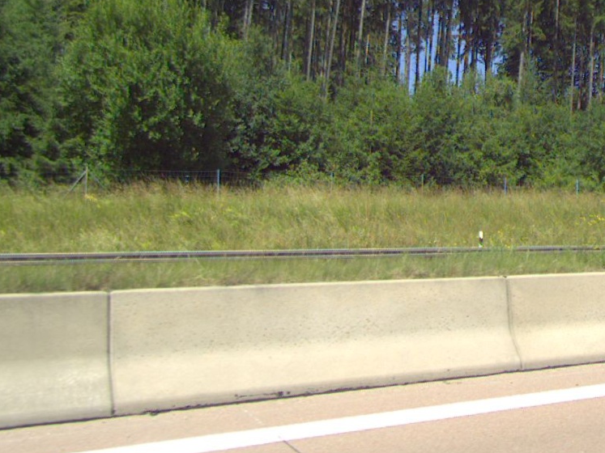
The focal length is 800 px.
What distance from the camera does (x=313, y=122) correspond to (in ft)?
136

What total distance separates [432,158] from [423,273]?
127 feet

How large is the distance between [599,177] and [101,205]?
3103cm

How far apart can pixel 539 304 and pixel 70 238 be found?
21.2 m

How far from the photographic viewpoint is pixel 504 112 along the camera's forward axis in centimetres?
5377

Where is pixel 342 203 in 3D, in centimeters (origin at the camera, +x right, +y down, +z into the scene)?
(175, -92, 3320)

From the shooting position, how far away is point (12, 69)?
37.2 meters

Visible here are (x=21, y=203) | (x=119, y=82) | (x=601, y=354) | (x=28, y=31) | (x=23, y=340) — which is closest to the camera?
(x=23, y=340)

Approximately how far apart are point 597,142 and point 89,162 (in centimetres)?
3367

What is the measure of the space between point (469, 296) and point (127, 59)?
28827 mm

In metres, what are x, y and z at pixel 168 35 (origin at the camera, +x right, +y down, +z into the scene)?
(-5.51, -7.79, 34.71)

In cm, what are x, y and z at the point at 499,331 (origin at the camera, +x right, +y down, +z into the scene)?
(179, 92, 709)

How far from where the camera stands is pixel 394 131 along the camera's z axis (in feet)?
140

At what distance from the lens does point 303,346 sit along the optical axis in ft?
21.2

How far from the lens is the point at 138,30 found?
121 ft

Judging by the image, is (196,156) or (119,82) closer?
(119,82)

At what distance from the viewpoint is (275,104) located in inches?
1613

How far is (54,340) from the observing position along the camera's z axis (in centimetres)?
582

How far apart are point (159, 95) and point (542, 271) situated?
30765 mm

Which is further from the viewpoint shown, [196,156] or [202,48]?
[196,156]

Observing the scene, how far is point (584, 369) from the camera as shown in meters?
6.68

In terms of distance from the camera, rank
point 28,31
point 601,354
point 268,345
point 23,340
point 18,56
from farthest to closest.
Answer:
point 28,31, point 18,56, point 601,354, point 268,345, point 23,340

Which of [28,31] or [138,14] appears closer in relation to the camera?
[138,14]
